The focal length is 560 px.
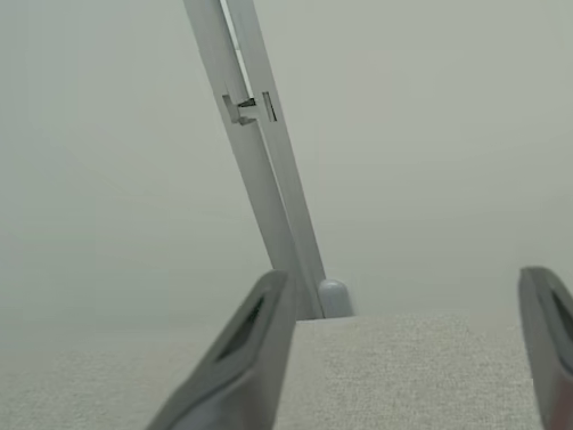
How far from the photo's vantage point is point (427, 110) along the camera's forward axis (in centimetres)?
64.4

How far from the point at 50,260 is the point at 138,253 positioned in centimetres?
14.6

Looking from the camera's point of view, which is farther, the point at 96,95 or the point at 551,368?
the point at 96,95

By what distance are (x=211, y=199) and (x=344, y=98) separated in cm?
23.7

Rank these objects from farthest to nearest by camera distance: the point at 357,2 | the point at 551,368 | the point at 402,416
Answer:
the point at 357,2 → the point at 402,416 → the point at 551,368

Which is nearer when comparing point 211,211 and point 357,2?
point 357,2

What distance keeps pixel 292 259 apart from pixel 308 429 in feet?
1.47

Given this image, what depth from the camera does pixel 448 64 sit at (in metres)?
0.61

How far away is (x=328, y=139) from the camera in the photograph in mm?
696

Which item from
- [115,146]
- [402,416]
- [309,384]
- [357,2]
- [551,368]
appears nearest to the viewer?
[551,368]

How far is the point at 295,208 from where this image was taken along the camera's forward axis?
2.472 feet

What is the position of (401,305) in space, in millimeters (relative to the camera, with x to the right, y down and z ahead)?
(162, 128, 774)

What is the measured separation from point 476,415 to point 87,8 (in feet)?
2.08

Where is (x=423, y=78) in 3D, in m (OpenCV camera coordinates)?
(0.156, -0.156, 0.630)

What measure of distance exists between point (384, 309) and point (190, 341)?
1.170 ft

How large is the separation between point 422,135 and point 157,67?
331mm

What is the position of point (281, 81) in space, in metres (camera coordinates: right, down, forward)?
(-0.003, -0.156, 0.679)

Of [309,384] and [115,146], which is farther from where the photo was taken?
[115,146]

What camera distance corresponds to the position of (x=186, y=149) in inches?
30.12

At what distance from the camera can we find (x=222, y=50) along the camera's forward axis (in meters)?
0.69

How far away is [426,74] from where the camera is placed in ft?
2.06

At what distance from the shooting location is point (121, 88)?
0.75m

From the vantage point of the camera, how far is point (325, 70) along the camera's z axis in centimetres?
65.9
